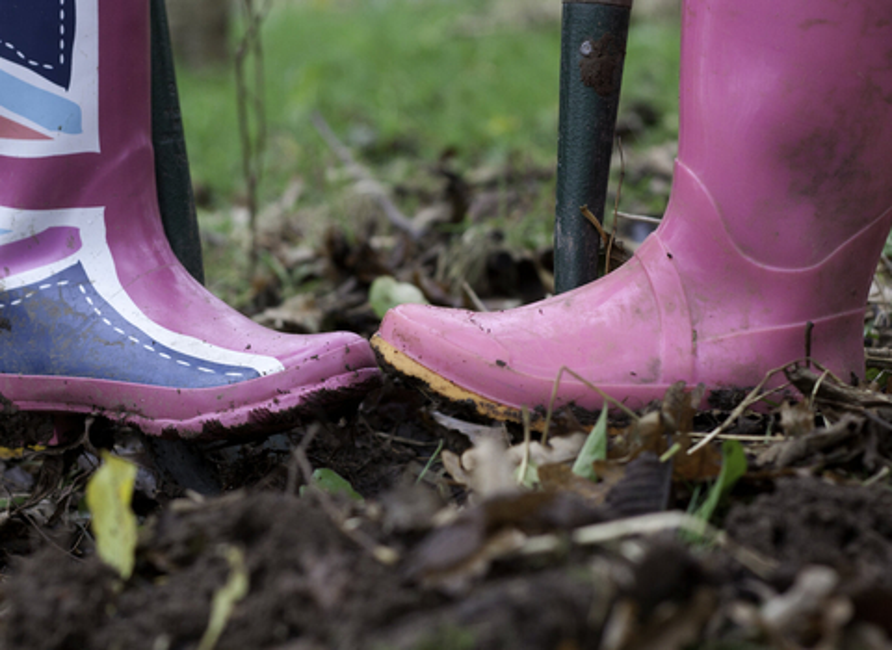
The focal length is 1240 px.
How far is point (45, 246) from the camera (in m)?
0.713
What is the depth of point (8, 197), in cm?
70.0
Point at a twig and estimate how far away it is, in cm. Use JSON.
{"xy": [616, 201], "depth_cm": 70.5}
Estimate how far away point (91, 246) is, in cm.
71.8
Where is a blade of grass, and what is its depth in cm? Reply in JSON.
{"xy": [593, 448], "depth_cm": 60.2}
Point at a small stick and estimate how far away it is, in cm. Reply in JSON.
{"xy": [740, 409], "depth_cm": 64.4}
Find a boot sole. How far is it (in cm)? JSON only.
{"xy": [446, 387], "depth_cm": 67.6}
